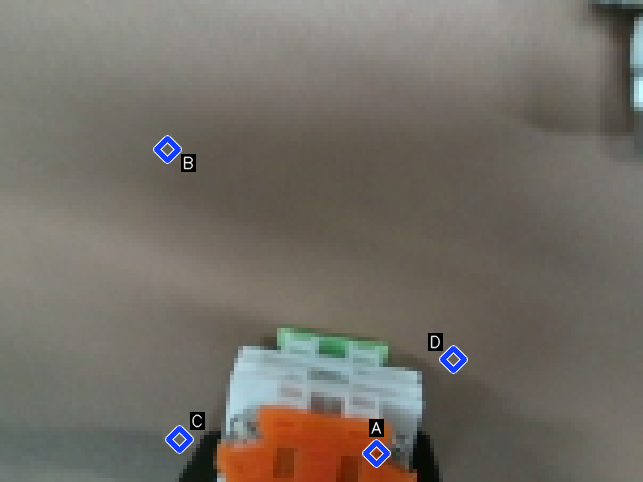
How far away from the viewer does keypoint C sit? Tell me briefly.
Depth: 15.8 cm.

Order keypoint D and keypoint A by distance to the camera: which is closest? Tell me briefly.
The closer one is keypoint A.

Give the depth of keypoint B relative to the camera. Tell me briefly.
That's 13.3 cm.

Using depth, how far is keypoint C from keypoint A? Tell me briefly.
I'd say 5.8 cm.

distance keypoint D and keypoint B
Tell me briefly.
7.5 cm

